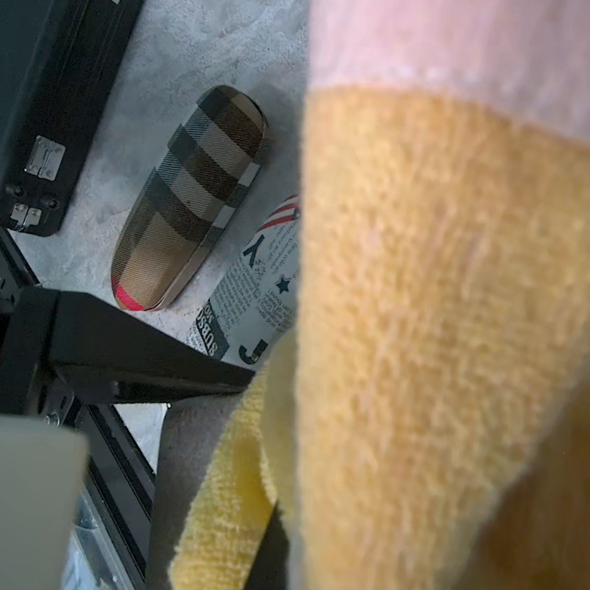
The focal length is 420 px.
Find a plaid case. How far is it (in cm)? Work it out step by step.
Pixel: (198, 183)
Endpoints: (147, 180), (226, 224)
Span in the image = √((226 - 147)² + (224 - 180)²) = 90 px
Actual span ≈ 5.9 cm
Distance = focal length × actual span / span in the image = 420 × 5.9 / 90 = 27.5 cm
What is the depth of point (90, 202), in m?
0.401
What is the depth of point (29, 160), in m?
0.375
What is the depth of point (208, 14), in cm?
35.4
